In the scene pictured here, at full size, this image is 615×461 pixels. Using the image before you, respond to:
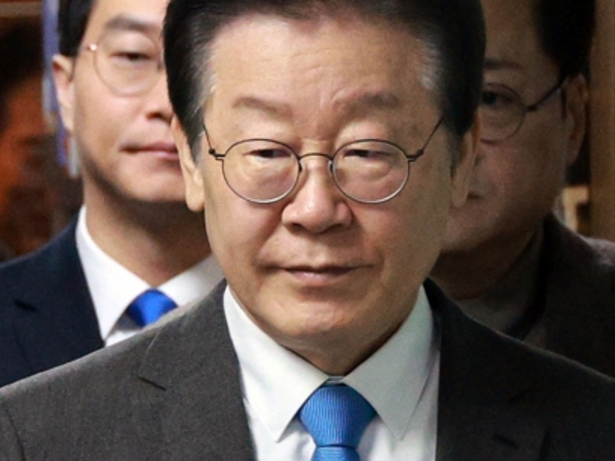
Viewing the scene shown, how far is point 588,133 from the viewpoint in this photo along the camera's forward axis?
736 centimetres

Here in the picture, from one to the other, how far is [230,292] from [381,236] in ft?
1.13

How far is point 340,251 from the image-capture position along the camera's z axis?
363 centimetres

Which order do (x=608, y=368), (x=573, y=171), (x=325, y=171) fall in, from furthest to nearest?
(x=573, y=171), (x=608, y=368), (x=325, y=171)

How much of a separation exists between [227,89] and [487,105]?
57.9 inches

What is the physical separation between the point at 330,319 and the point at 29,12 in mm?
5883

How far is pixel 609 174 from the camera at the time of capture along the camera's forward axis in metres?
7.32

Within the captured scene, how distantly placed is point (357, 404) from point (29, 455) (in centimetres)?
38

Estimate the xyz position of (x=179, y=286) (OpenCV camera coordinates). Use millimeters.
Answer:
(-222, 97, 5932)

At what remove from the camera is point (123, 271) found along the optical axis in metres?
5.91

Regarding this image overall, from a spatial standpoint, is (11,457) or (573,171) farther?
(573,171)

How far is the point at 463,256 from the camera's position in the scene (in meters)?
5.16

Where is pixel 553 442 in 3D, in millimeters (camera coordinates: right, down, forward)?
(275, 237, 3836)

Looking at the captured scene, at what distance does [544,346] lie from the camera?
5.05 meters

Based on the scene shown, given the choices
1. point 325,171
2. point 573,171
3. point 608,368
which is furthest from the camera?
point 573,171

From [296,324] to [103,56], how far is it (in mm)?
2372

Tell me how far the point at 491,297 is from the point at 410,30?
1458mm

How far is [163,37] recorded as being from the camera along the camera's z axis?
3.92m

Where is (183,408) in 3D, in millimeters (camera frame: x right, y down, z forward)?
(-137, 196, 3781)

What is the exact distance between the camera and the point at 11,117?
9400 millimetres

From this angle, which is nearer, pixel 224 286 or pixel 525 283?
pixel 224 286

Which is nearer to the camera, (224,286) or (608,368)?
(224,286)

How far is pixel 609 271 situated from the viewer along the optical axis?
5257 millimetres
